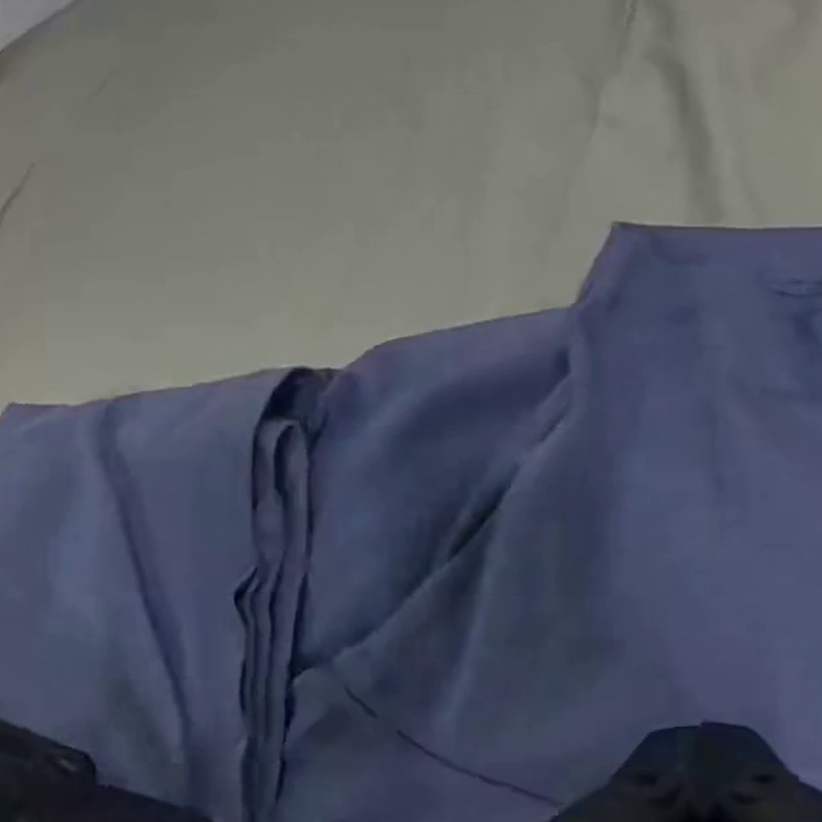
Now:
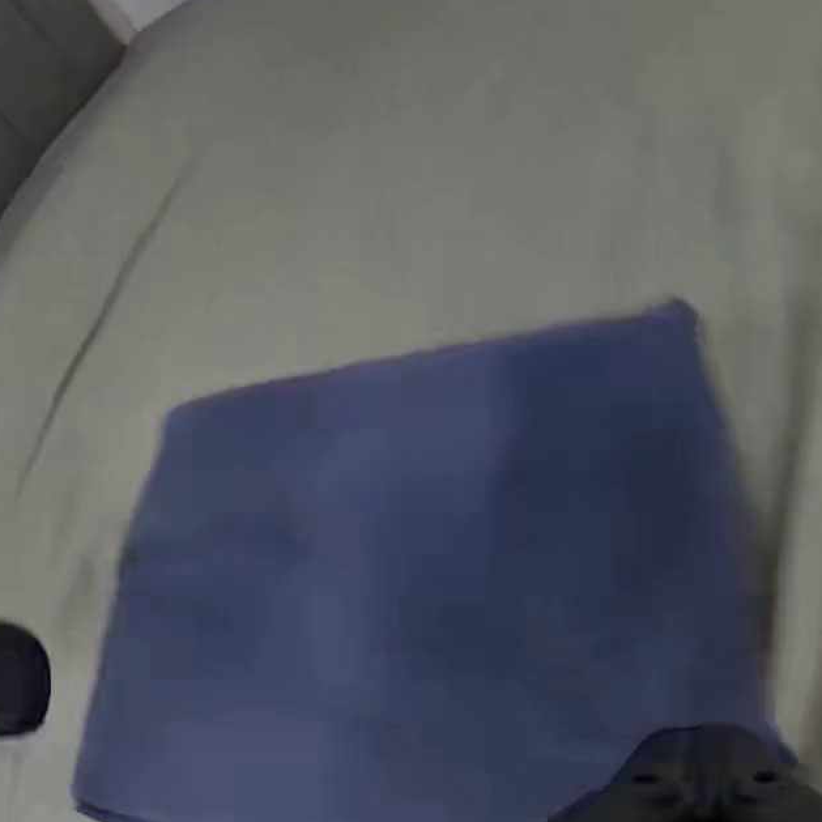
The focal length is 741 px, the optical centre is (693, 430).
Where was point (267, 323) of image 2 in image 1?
[71, 329]
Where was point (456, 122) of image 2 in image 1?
[252, 131]
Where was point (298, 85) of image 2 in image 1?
[126, 103]
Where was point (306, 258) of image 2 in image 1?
[109, 266]
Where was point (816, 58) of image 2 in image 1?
[580, 53]
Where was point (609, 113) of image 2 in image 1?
[384, 115]
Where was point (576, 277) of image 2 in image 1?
[330, 268]
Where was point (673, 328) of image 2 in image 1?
moved
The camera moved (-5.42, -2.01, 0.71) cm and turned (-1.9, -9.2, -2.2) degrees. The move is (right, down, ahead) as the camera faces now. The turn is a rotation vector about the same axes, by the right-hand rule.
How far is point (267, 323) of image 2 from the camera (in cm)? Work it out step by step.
Match in image 1: (71, 329)
Lens distortion: too large to triangulate
Depth by eye ~ 33.5 cm
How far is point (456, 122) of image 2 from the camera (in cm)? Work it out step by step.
Match in image 1: (252, 131)
Lens distortion: too large to triangulate
Depth by eye ~ 37.8 cm
